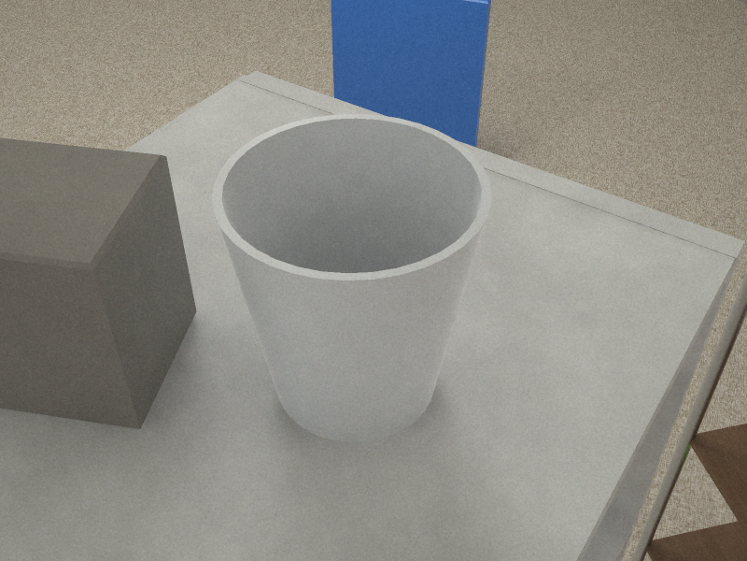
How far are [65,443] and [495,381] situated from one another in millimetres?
157

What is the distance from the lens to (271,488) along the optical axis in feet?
0.93

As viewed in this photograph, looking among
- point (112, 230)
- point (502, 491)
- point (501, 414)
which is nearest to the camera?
point (112, 230)

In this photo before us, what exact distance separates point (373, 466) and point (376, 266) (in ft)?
0.25

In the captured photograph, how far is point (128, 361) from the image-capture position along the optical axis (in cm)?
28.2

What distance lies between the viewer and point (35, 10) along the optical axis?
11.340 ft

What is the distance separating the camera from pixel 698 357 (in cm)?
41.9

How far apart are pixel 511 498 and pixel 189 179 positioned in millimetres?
226

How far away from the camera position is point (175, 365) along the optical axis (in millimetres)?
324

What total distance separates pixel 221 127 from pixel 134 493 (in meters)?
0.23

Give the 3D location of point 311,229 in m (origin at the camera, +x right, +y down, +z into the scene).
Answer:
(-0.023, -0.019, 0.309)

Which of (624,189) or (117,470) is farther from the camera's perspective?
(624,189)

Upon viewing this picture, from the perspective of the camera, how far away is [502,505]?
278 millimetres

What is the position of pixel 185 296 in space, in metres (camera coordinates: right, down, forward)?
(-0.073, 0.006, 0.328)

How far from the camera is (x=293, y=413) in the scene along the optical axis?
0.981ft

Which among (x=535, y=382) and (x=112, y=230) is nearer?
(x=112, y=230)

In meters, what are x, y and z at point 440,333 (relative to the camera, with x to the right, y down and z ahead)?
(0.021, 0.017, 0.268)

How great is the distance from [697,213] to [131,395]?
2.42 metres

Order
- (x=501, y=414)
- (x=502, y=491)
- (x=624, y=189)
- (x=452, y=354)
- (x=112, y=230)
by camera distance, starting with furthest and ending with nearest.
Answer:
(x=624, y=189) > (x=452, y=354) > (x=501, y=414) > (x=502, y=491) > (x=112, y=230)

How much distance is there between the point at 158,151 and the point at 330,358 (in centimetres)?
21.8

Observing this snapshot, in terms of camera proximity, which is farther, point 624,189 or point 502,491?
point 624,189

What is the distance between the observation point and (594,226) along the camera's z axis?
387 mm

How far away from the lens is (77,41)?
3256mm
